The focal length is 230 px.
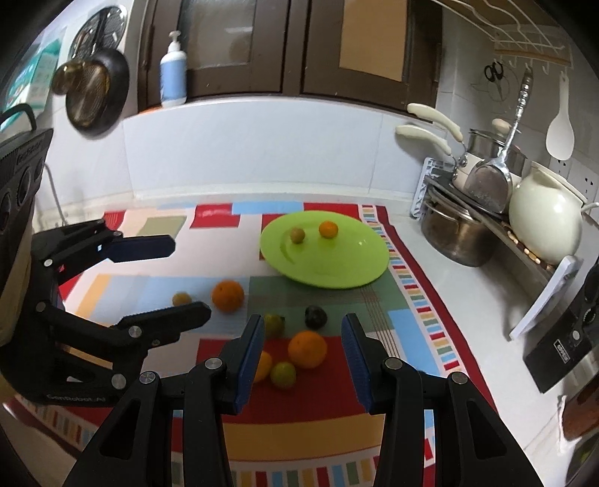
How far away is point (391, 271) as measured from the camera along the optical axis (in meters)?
0.37

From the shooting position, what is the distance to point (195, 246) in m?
0.38

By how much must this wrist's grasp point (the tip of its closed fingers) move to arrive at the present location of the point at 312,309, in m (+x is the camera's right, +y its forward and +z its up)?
(0.010, 0.134, -0.024)

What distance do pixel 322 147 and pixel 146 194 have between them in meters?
0.43

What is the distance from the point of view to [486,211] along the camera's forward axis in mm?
306

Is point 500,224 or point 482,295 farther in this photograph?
point 482,295

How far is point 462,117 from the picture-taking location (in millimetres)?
390

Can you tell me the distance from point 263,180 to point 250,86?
0.23 metres

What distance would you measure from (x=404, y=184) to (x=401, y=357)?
42.9cm

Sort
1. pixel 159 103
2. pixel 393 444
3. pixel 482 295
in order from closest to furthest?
pixel 393 444, pixel 482 295, pixel 159 103

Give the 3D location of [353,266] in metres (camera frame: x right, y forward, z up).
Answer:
(0.078, 0.356, -0.014)

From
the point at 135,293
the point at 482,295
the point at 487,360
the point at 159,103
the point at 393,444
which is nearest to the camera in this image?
the point at 393,444

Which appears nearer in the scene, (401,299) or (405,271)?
(401,299)

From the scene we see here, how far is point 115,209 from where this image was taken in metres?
0.43

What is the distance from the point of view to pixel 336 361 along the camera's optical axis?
9.18 inches

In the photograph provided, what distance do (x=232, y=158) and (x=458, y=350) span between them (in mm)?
528

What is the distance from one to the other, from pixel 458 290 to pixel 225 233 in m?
0.44

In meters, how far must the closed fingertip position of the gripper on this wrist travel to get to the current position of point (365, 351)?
0.05

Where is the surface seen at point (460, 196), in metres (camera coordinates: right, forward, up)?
(0.299, 0.354, 0.117)

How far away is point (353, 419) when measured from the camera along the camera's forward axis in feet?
0.59

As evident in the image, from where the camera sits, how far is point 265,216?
0.47 meters

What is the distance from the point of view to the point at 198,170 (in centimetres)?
44.2

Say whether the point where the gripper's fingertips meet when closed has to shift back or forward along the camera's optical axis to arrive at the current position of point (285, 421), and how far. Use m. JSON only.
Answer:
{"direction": "forward", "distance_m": 0.046}

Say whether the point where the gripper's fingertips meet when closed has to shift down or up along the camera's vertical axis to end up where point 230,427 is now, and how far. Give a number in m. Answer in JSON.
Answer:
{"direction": "down", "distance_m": 0.120}

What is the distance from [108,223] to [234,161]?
0.35 metres

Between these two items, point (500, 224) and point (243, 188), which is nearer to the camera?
point (500, 224)

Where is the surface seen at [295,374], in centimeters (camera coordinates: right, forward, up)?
(-0.7, 19.8, -11.0)
